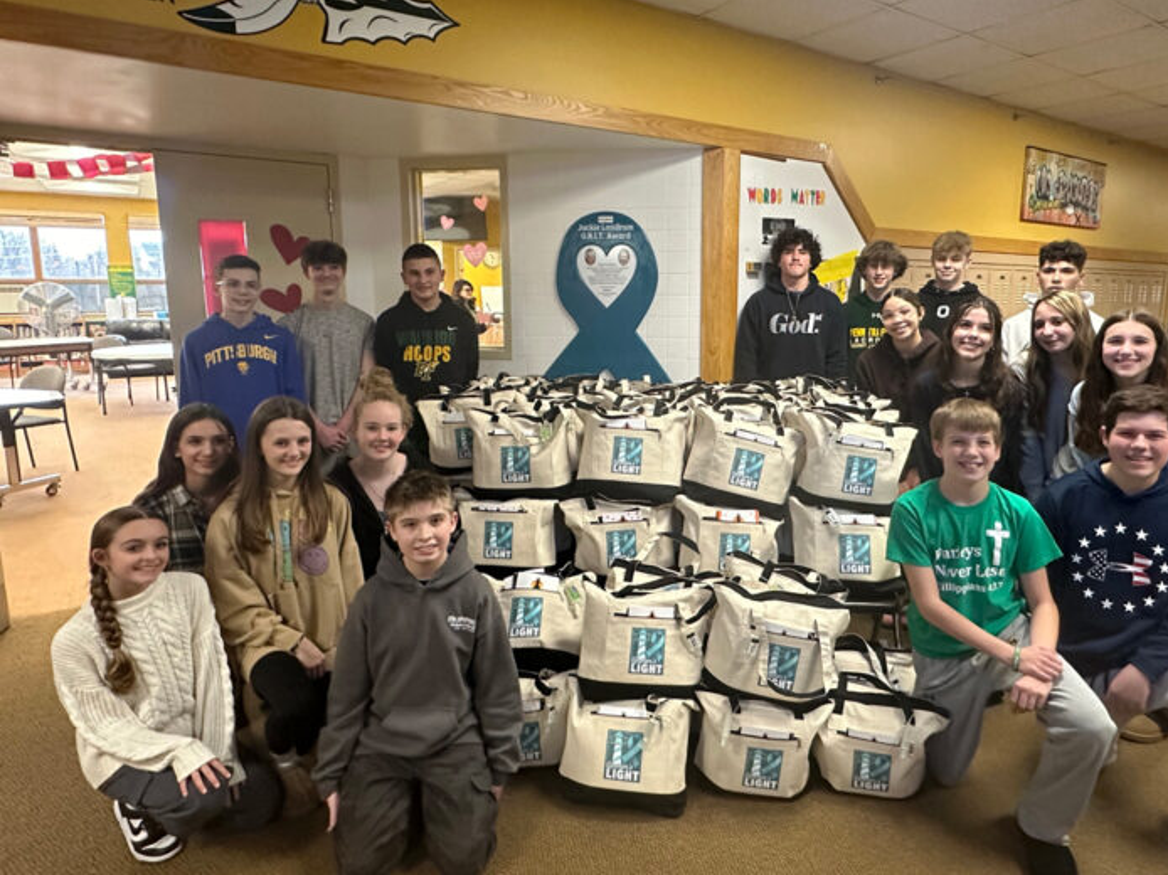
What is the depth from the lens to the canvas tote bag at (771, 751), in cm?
198.3
